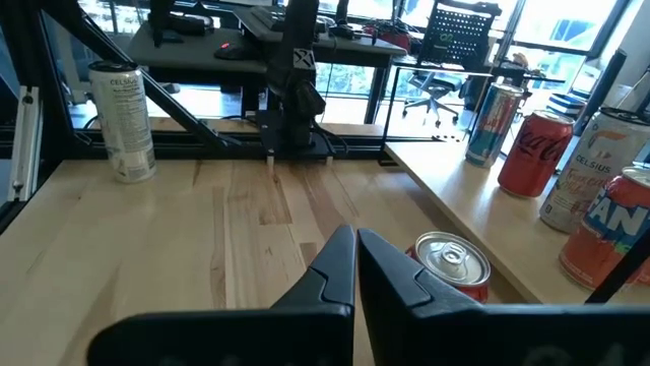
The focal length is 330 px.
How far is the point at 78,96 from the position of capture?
1638mm

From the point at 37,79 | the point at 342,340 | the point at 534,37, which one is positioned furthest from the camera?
the point at 534,37

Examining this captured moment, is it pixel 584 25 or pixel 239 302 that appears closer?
pixel 239 302

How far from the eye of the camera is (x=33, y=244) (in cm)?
34.3

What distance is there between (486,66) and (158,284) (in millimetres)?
2660

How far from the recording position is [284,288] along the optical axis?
0.346m

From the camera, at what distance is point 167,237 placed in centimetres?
38.2

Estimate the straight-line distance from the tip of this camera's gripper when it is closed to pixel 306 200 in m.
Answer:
0.386

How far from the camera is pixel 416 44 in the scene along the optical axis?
2323 millimetres

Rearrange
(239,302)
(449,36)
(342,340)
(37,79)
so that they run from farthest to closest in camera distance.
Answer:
(449,36) > (37,79) > (239,302) > (342,340)

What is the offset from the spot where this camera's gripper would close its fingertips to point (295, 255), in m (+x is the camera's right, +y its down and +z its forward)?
(-0.053, 0.067, 0.280)

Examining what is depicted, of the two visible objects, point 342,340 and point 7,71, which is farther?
point 7,71

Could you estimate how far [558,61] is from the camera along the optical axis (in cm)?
428.2

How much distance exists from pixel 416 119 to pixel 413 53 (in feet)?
4.391

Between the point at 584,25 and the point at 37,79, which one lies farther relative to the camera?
the point at 584,25

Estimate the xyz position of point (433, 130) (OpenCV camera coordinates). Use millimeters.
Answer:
(248, -128, 794)

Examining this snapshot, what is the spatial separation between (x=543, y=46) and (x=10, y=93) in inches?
201.77

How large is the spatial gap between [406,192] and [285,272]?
0.906 feet

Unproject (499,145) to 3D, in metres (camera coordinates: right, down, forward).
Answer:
(0.287, -0.065, 0.558)

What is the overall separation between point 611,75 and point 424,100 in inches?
82.29

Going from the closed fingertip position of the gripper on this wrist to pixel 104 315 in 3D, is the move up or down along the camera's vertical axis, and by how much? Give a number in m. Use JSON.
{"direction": "down", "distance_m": 0.098}

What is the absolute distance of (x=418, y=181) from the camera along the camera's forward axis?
1.678 feet

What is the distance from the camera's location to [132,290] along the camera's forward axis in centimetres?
31.5

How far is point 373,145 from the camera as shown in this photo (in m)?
0.686

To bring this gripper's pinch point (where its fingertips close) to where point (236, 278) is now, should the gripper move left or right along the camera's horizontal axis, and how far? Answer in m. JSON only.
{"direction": "left", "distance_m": 0.111}

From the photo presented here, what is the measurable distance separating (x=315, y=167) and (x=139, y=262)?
12.64 inches

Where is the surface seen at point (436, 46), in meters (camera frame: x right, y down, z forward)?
(0.698, -0.911, 2.168)
